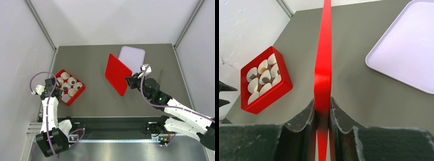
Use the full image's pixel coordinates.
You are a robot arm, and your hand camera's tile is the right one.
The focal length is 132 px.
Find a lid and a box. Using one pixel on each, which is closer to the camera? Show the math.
Lid: at (323, 60), depth: about 9.7 cm
Box: at (282, 89), depth: about 48.8 cm
Depths: 9.7 < 48.8
Answer: lid
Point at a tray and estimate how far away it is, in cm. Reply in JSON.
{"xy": [407, 47], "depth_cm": 38.9}
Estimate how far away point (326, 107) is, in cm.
10.4
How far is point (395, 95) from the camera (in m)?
0.341
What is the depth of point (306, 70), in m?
0.526
